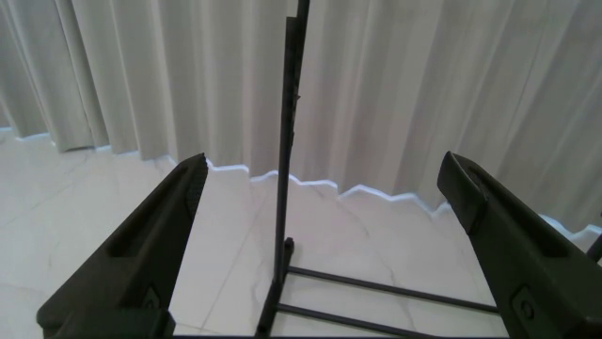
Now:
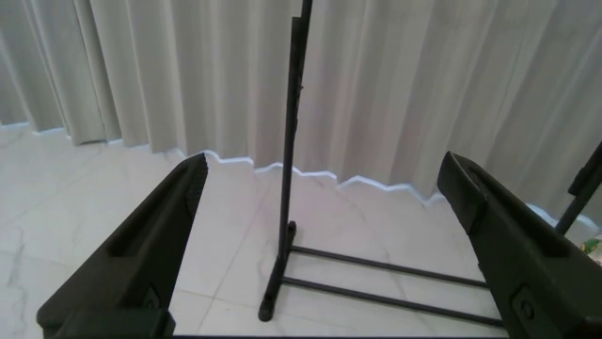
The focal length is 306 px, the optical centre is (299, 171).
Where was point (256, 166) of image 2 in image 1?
[252, 174]
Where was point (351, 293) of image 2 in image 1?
[353, 322]
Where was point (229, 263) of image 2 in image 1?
[221, 286]
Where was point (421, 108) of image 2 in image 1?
[429, 114]
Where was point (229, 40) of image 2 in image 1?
[221, 40]
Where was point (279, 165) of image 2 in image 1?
[276, 173]
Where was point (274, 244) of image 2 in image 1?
[269, 264]
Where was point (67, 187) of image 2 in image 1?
[48, 200]
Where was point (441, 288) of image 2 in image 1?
[452, 314]
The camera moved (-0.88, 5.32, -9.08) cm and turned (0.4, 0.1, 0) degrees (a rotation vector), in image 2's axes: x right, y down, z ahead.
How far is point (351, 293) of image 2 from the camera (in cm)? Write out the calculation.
Match in image 1: (353, 322)
Lens distortion: small
With the camera's turn undone = (353, 322) rotated by (-0.4, -0.1, 0) degrees = (353, 325)
Parallax in y = 325 - 293 = 32 px
Pixels from centre = 325 - 171 = 154 px
Depth = (focal length · move down - pixels from centre · move ahead) / parallax = (306 · 5.32 - 154 · (-9.08)) / 32 = (1627.92 - (-1398.32)) / 32 = 3026.24 / 32 = 94.6 cm
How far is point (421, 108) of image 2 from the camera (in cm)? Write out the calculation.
Match in image 1: (429, 114)
Lens distortion: small
With the camera's turn undone = (429, 114) rotated by (-0.4, -0.1, 0) degrees = (428, 116)
Parallax in y = 116 - 108 = 8 px, too small to triangulate
Estimated depth ≈ 131.2 cm
